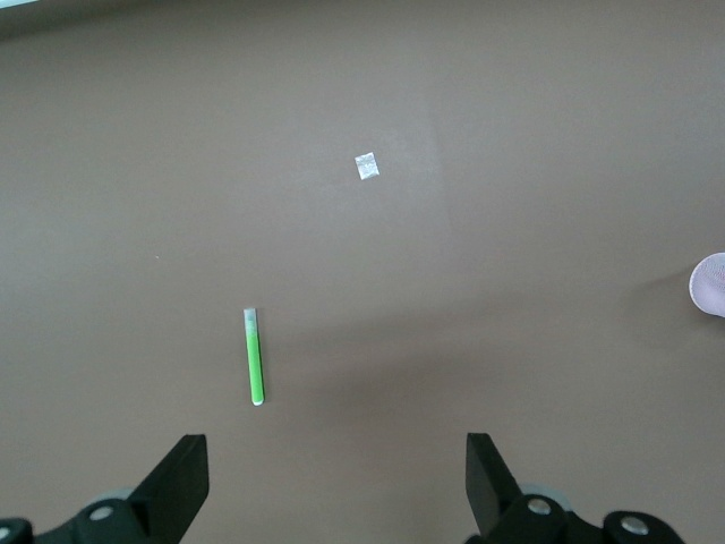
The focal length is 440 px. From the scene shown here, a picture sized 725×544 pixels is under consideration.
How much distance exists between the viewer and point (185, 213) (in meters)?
0.578

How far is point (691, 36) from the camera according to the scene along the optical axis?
53.3 cm

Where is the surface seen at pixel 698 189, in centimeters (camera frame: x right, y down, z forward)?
(42.0, -11.0, 55.0)

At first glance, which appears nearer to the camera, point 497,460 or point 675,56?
point 497,460

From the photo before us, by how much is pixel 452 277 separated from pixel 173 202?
0.380 meters

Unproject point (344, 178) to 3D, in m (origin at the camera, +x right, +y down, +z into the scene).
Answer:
(-0.027, -0.127, 0.566)

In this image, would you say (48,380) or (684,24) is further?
(48,380)

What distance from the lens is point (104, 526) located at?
9.8 centimetres

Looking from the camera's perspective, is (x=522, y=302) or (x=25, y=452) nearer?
(x=522, y=302)

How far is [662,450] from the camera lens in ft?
1.913

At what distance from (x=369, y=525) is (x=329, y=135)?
1.750ft

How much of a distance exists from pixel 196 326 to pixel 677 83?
690 mm

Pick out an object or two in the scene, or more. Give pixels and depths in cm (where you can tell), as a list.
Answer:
- small white scrap (366, 166): 56.4 cm
- holder (709, 286)
- green pen (253, 356): 58.8 cm

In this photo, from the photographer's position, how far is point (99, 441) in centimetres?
61.4

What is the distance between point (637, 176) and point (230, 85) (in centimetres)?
53.1

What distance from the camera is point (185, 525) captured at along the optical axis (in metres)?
0.130

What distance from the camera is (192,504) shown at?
0.449ft

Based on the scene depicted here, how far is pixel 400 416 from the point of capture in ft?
1.946
